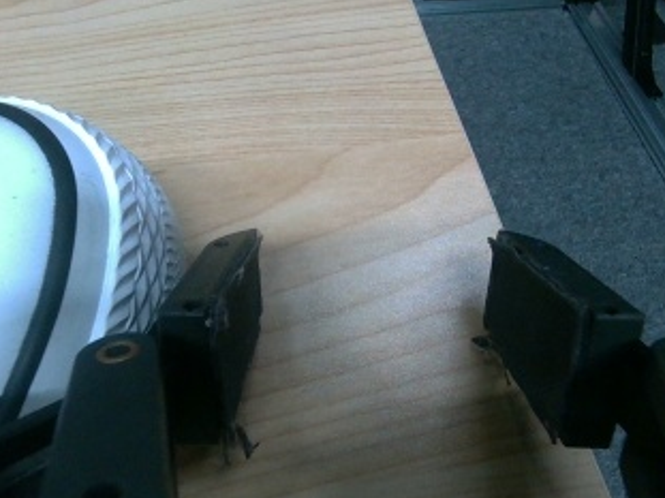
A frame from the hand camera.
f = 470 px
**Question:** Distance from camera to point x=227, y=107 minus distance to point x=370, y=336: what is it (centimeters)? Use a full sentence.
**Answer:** The front-to-back separation from point x=370, y=336 back to point x=227, y=107 is 3.6 cm.

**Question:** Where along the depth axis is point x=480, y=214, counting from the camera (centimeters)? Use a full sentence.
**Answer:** The range from the camera to point x=480, y=214 is 12.4 cm.

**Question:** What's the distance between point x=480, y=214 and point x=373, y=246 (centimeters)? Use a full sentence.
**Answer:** Taking depth into account, point x=480, y=214 and point x=373, y=246 are 3.0 cm apart.

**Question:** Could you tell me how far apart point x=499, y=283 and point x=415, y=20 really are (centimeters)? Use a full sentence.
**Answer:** Measured in 3D, the distance from point x=499, y=283 to point x=415, y=20 is 11.8 cm.

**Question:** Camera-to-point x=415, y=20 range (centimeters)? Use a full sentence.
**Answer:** The distance between the camera and point x=415, y=20 comes out to 16.5 cm.

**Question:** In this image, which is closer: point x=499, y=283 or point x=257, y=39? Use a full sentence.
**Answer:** Out of point x=499, y=283 and point x=257, y=39, closest to the camera is point x=499, y=283.

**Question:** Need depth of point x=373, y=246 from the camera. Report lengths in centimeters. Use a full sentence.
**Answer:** The scene depth at point x=373, y=246 is 11.9 cm.

